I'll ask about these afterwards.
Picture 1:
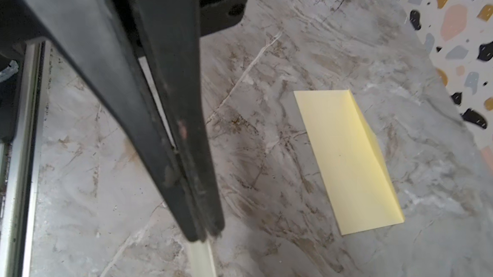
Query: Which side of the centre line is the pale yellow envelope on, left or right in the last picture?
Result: Right.
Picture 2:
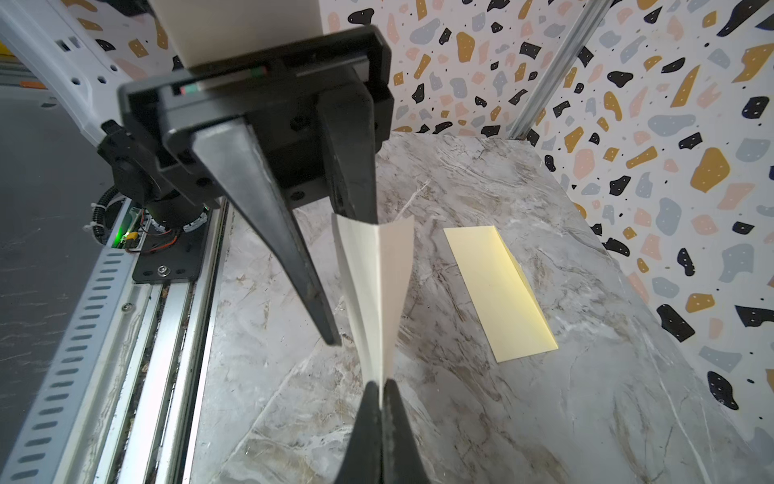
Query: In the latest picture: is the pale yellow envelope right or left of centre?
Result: Right.
